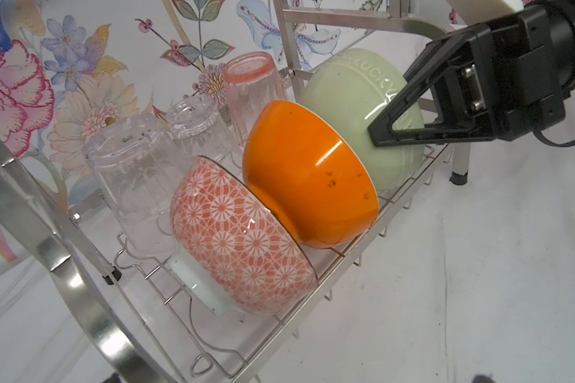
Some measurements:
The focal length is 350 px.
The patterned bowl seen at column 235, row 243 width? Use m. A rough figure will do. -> 0.06 m.
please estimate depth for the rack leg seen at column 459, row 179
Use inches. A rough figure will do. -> 14 in.
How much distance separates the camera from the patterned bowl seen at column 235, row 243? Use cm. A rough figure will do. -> 19 cm.
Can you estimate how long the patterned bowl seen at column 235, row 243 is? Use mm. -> 91 mm.
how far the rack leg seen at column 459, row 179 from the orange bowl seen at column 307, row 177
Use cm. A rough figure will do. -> 22 cm.
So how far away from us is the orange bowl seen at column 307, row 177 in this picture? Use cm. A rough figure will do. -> 22 cm.
